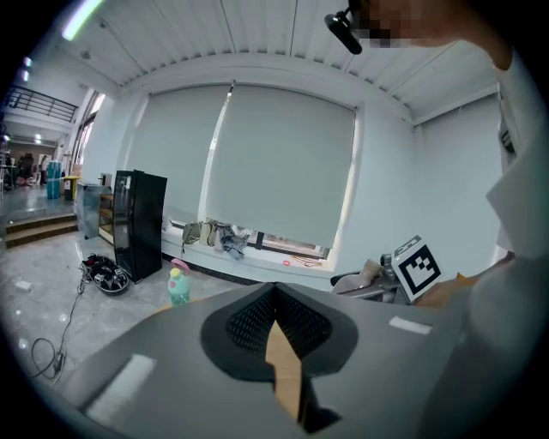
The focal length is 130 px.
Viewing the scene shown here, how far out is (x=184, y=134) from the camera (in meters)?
1.422

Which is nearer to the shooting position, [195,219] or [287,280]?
[287,280]

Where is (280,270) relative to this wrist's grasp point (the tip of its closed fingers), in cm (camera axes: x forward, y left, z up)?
(128.9, -6.7, -53.4)

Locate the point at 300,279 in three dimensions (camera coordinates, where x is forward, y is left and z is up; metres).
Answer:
(1.424, -0.321, -0.715)

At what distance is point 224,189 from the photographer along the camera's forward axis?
4.991 ft

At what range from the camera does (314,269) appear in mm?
1402

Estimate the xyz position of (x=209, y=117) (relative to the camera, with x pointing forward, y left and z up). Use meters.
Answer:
(1.389, 0.870, 1.394)

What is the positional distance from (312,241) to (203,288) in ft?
4.507

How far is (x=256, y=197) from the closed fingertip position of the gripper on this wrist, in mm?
1458

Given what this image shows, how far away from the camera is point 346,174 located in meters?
1.446

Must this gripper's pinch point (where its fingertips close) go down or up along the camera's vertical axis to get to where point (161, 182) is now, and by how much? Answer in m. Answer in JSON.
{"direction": "up", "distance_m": 0.424}

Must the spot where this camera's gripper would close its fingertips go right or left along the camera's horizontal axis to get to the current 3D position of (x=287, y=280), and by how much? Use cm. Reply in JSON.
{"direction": "right", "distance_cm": 16.1}

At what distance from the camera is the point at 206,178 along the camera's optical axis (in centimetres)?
151.7

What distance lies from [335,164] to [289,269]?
1383mm

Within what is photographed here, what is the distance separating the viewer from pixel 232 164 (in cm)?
147.6

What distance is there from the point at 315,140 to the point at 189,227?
1843mm

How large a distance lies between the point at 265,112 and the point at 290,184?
1005 mm

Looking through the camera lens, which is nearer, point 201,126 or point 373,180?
point 373,180

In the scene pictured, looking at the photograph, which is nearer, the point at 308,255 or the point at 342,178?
the point at 342,178

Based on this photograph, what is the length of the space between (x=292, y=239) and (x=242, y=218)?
0.675 m

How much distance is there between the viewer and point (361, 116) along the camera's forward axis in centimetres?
123.9

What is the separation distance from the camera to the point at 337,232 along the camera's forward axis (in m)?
1.536

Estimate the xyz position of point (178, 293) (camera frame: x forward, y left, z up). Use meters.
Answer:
(0.354, 0.330, -0.263)

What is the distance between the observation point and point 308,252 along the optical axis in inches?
69.56

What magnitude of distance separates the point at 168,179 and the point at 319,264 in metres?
2.375
